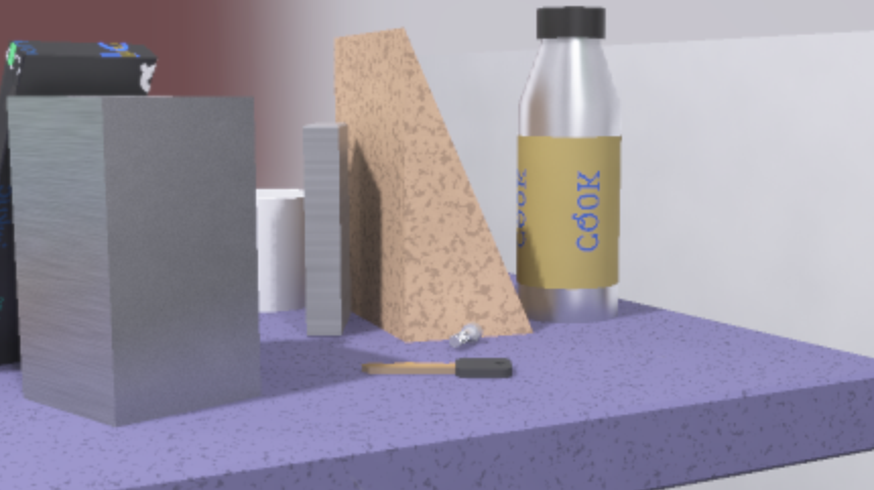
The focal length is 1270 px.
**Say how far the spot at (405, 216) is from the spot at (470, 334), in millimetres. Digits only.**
53

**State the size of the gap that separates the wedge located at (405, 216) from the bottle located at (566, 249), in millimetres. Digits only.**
11

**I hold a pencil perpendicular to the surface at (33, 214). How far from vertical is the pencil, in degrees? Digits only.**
90

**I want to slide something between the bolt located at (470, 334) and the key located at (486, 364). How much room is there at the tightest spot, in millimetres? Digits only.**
27

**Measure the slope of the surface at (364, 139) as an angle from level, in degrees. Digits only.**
90

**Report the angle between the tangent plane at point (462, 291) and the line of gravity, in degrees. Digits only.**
0

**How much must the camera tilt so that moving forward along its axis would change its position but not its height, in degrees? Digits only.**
7

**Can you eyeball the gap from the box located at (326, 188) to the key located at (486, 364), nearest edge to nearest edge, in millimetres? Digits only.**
66

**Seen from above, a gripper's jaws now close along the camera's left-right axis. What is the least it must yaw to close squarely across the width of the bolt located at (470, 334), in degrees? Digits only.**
21

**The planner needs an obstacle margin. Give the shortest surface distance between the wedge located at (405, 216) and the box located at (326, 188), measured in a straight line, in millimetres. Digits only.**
4

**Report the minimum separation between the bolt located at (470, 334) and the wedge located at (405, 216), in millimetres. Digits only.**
4

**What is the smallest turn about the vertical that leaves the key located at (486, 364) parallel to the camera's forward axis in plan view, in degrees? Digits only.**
89

